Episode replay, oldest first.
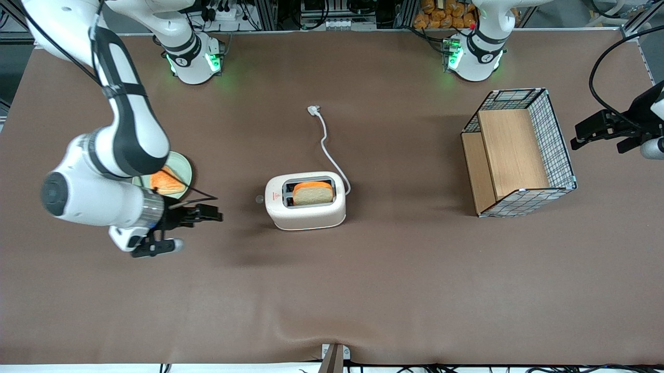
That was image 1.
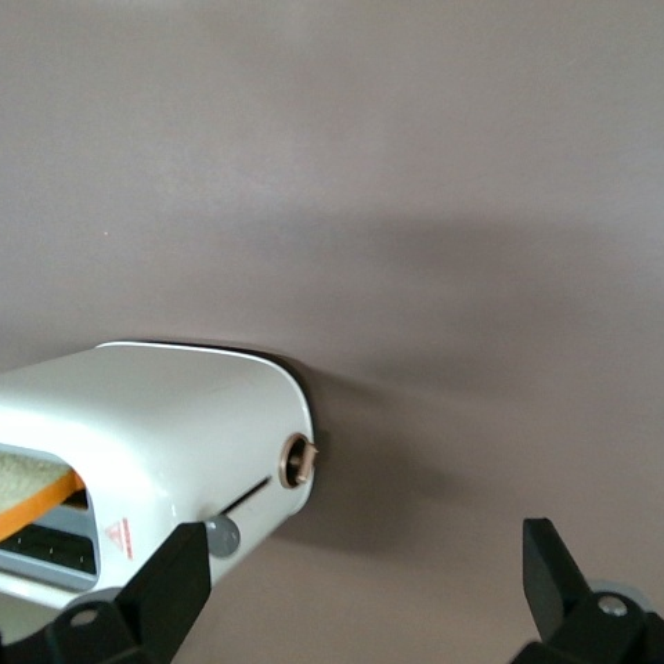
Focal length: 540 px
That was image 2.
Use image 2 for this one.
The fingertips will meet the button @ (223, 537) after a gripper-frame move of nine centimetres left, seven centimetres down and twelve centimetres forward.
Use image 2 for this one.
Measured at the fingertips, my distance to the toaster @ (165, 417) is nineteen centimetres.
